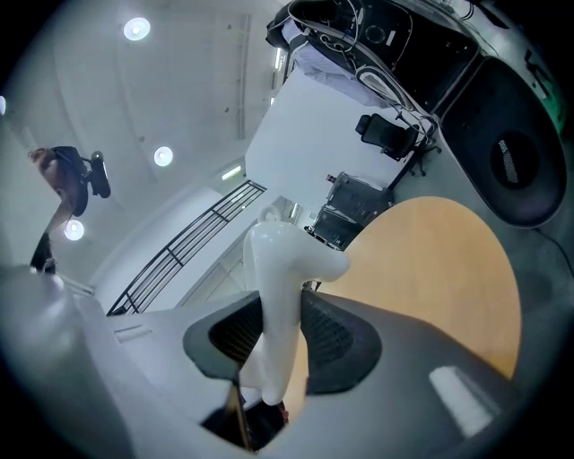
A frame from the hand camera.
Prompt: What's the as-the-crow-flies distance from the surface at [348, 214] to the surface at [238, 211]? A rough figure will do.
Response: 2.3 m

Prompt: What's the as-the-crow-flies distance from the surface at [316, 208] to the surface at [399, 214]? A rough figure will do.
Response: 2.5 m

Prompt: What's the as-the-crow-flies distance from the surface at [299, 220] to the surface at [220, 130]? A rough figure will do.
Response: 4.0 m

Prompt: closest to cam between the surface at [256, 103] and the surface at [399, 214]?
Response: That's the surface at [399, 214].

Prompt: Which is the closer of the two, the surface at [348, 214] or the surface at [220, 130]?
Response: The closer one is the surface at [348, 214].

